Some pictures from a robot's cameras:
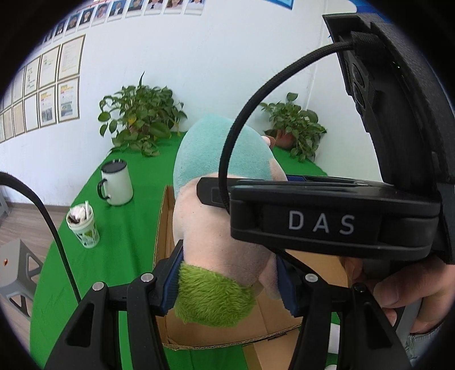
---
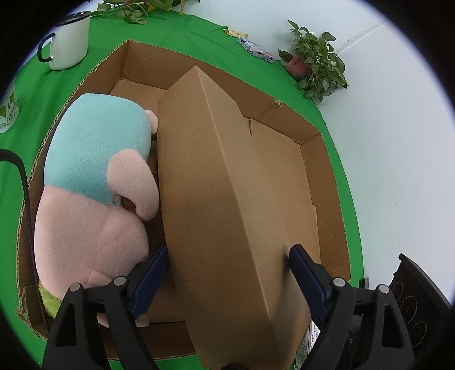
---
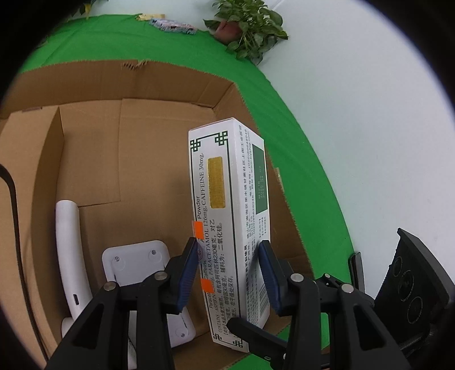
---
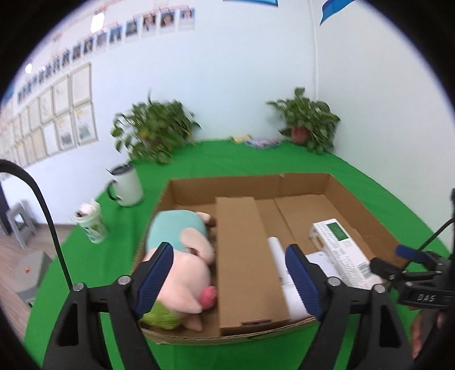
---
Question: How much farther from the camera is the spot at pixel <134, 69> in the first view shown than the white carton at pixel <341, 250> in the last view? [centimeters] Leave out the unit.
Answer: 49.3

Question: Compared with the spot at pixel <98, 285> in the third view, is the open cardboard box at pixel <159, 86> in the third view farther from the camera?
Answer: Yep.

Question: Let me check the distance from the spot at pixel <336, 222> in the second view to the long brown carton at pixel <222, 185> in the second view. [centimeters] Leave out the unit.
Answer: 33.3

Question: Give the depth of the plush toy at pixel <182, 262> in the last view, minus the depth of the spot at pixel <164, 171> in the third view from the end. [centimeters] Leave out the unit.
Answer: 8.6

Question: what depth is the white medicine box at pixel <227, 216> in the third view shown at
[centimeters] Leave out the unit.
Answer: 10.2

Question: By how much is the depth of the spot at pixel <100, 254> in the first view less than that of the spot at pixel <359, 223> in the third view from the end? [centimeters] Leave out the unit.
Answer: 32.4

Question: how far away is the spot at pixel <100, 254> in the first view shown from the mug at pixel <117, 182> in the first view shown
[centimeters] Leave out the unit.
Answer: 19.0

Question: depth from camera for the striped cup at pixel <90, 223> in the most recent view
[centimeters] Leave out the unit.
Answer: 31.6

